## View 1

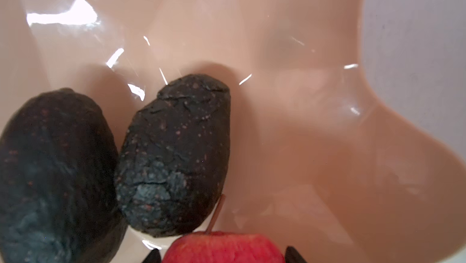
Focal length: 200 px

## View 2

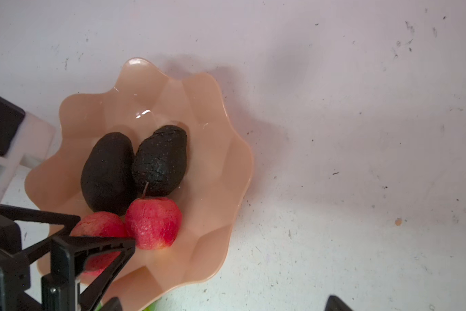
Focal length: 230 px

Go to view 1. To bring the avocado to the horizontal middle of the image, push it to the right.
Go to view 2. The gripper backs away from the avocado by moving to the right.
